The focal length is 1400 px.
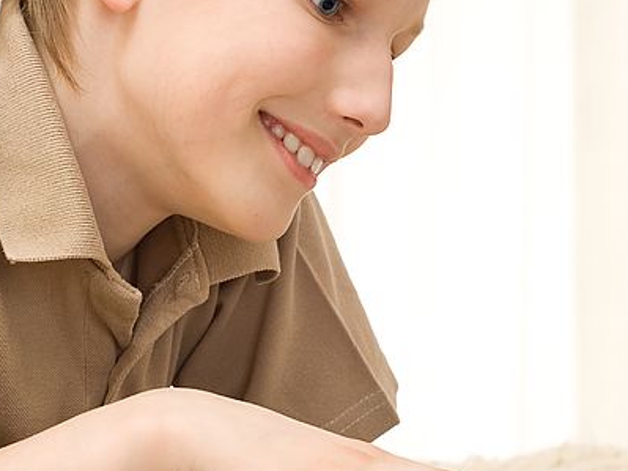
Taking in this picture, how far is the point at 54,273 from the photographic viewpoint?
3.32ft

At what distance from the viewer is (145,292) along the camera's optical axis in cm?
114

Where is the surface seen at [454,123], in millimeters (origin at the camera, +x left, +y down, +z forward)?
(-289, -230, 2876)

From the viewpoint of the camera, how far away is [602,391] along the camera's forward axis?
10.1 ft

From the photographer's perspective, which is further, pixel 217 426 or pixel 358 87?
pixel 358 87

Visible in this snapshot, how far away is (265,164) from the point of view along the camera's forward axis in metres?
1.02

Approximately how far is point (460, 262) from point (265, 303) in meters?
1.65

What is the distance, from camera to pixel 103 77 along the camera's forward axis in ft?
3.50

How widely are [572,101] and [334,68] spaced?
2137 mm

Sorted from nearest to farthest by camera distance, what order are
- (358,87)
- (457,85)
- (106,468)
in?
1. (106,468)
2. (358,87)
3. (457,85)

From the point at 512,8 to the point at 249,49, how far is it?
6.82ft

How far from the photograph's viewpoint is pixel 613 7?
10.2ft

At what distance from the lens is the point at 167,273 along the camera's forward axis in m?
1.14

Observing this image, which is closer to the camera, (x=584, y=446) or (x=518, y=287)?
(x=584, y=446)

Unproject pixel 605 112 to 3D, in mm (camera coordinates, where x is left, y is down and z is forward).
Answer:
(-653, -276, 3112)

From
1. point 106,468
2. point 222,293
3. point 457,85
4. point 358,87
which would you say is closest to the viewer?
point 106,468

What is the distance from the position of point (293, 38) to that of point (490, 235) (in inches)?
78.3

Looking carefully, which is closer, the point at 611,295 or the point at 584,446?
the point at 584,446

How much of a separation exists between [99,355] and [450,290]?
6.08 ft

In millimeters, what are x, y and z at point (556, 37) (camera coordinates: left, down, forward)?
(-529, -433, 3037)

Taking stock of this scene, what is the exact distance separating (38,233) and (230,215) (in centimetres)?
14

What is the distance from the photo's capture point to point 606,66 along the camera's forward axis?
3.12m

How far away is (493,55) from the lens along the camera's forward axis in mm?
2938
